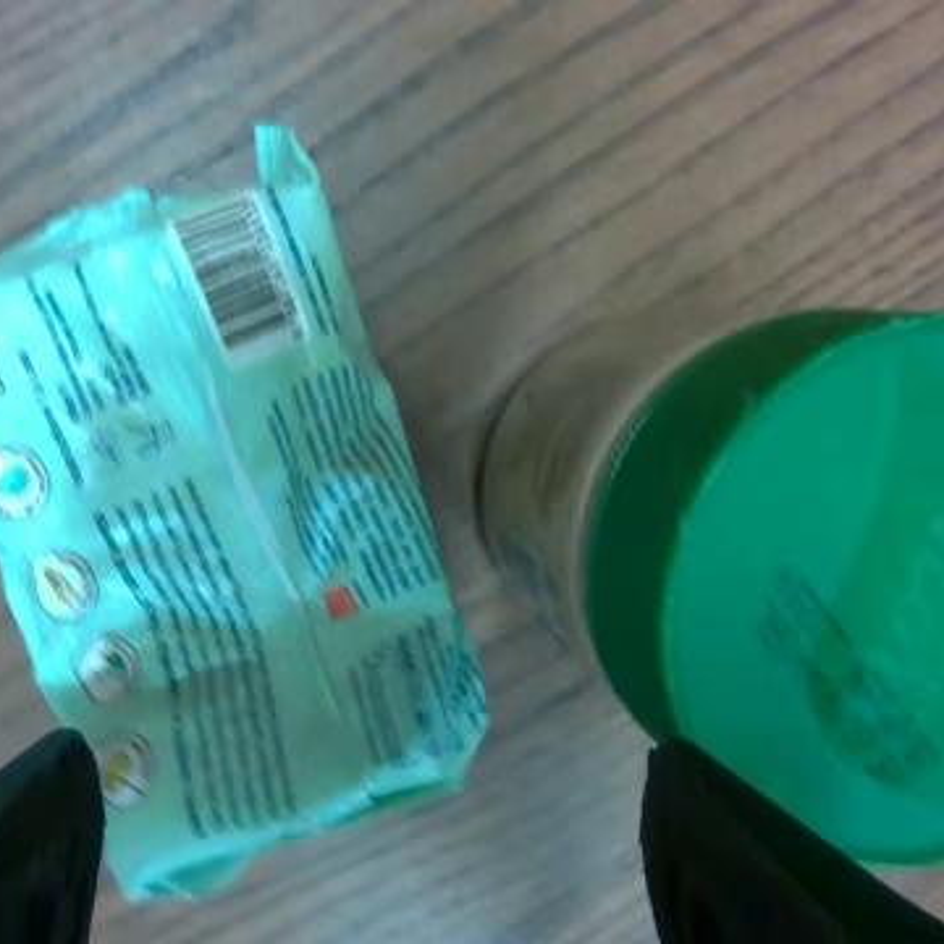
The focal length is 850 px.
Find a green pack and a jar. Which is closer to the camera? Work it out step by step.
Green pack: pixel (192, 525), depth ≈ 13.9 cm
Jar: pixel (874, 578), depth ≈ 9.5 cm
Compare the depths: 9.5 < 13.9
Closer: jar
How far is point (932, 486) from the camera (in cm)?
9.5
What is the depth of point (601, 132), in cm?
16.6
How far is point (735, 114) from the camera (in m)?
0.169
